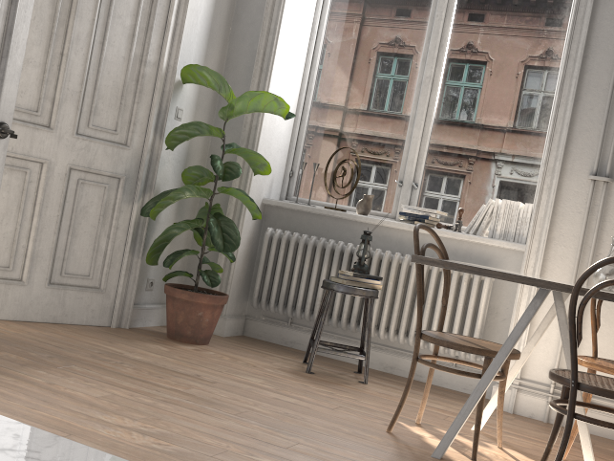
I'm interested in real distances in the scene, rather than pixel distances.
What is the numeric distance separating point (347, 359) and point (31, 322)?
6.48 feet

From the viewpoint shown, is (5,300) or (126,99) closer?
(5,300)

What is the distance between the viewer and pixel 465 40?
5.54 m

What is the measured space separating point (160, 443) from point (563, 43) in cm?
372

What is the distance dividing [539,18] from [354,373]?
2.49 meters

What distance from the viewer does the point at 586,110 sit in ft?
15.5

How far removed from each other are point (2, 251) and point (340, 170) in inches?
92.2

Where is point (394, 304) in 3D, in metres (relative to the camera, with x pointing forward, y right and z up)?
(5.17, 0.53, -0.45)

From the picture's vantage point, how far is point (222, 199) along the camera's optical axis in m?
5.58

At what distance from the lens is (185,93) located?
17.3ft

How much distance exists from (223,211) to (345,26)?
1.55 meters

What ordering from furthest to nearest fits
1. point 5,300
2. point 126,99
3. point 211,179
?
point 211,179, point 126,99, point 5,300

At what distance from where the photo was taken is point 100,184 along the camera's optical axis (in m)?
4.85

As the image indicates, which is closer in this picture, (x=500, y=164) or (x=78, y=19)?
(x=78, y=19)

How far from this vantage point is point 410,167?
5578 mm

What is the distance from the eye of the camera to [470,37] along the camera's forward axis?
18.1 feet

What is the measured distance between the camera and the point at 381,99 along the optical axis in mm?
5736

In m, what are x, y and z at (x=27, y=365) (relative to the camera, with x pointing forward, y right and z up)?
(3.59, -1.20, -0.58)

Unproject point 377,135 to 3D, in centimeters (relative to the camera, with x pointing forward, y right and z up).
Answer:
(573, 47, 64)

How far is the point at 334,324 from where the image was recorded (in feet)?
17.5

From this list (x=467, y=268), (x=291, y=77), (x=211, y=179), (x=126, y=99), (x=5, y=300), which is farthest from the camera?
(x=291, y=77)

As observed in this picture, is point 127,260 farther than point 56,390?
Yes

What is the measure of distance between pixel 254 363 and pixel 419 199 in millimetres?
1649
